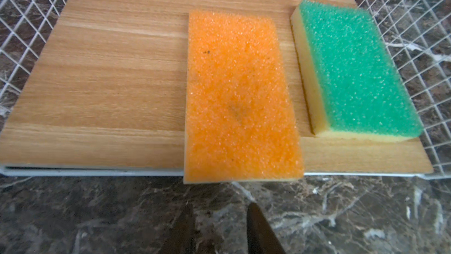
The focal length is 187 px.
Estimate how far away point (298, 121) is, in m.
0.142
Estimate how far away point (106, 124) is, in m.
0.119
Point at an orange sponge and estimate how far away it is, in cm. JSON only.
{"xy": [240, 94], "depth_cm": 12.0}
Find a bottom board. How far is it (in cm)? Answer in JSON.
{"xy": [108, 75], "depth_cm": 13.4}
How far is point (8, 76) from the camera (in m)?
0.139
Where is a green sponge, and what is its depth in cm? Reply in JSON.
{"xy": [355, 72], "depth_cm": 14.3}
